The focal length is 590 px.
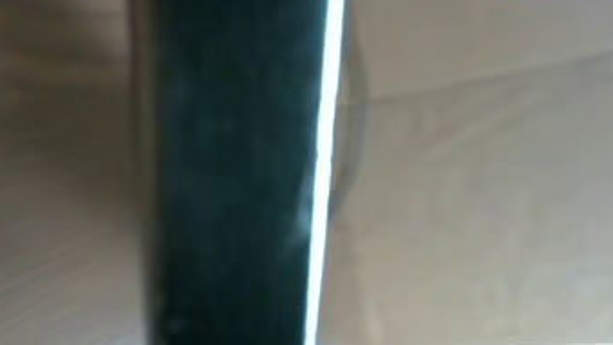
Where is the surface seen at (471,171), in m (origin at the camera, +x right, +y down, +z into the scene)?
(0.236, 0.000, 0.890)

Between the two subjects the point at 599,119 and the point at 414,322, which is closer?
the point at 599,119

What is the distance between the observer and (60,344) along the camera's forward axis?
0.927 ft

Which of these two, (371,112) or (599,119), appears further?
(371,112)

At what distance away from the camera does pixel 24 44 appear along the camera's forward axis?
293 mm

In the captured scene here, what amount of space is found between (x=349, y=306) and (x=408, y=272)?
0.373ft

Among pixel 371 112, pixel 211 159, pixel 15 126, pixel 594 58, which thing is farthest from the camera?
pixel 371 112

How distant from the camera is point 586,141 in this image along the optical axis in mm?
843

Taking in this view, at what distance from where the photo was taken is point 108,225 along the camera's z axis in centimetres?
34.0

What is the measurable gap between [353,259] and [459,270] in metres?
0.161

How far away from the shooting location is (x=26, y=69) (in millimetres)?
292

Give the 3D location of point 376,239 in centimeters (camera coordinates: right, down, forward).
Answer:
(10.8, 10.8, 94.7)

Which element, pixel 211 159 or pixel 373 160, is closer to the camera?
pixel 211 159

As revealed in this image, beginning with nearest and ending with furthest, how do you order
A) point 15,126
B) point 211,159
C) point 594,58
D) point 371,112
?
point 211,159
point 15,126
point 594,58
point 371,112

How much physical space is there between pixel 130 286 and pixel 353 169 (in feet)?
2.041

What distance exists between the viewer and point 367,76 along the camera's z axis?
0.913 meters

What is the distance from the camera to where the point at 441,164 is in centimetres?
90.2

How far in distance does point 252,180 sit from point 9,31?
0.934ft

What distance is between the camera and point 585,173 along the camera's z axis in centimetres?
84.9

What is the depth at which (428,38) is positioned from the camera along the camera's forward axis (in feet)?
2.887

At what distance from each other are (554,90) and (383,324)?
43.1 cm

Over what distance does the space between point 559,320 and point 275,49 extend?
94.2 cm

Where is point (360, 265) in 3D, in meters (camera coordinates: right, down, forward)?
(0.084, 0.150, 0.960)
